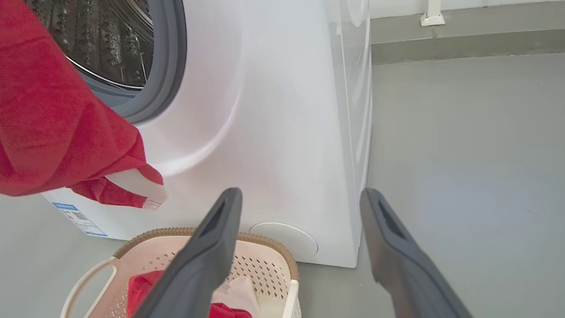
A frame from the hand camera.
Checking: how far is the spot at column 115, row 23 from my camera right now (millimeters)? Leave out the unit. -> 554
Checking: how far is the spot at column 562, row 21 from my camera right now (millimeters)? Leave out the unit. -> 711
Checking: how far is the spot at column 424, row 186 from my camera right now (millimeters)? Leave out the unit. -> 537
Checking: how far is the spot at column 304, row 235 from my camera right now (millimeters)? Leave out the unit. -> 390
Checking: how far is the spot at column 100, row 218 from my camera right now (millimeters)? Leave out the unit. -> 530
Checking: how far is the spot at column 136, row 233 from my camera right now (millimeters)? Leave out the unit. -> 535
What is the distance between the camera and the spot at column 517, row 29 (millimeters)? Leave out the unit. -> 729
